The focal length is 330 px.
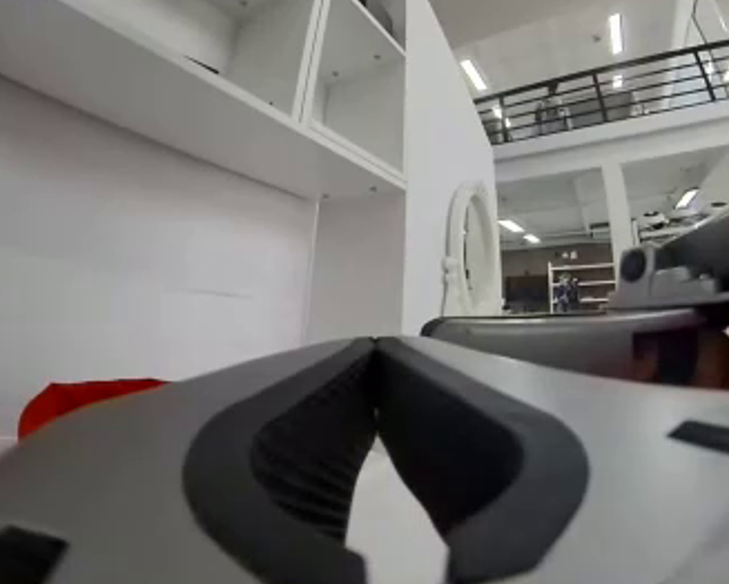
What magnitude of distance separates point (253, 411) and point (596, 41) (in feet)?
16.699

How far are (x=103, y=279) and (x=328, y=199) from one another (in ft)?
1.462

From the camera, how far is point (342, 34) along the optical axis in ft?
1.738

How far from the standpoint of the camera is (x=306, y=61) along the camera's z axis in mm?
379

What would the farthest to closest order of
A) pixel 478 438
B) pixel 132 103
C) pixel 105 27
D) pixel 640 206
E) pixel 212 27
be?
pixel 640 206
pixel 212 27
pixel 132 103
pixel 105 27
pixel 478 438

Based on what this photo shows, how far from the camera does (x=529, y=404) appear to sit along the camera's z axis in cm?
7.4

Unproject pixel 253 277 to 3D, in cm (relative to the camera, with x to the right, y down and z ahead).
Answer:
(-21.0, -2.1, 62.9)

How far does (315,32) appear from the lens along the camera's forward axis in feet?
1.254

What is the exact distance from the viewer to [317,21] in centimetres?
38.1

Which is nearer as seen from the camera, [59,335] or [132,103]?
[132,103]

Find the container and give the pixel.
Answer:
(85, 402)

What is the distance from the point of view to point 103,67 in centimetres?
24.2

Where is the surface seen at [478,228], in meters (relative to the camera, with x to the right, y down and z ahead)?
(0.619, -0.322, 1.761)

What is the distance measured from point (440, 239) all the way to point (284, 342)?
81.8 cm

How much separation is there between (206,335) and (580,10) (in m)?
4.844

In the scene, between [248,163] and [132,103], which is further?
[248,163]

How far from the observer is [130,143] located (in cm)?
40.5

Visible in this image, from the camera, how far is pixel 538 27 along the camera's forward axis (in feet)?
9.738
